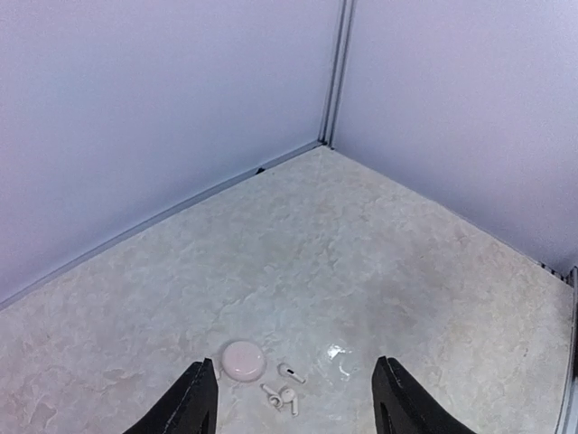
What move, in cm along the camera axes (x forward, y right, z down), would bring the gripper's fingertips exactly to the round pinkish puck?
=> (23.5, -5.2, 11.1)
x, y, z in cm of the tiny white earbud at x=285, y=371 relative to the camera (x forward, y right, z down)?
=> (33.9, -0.5, 17.6)
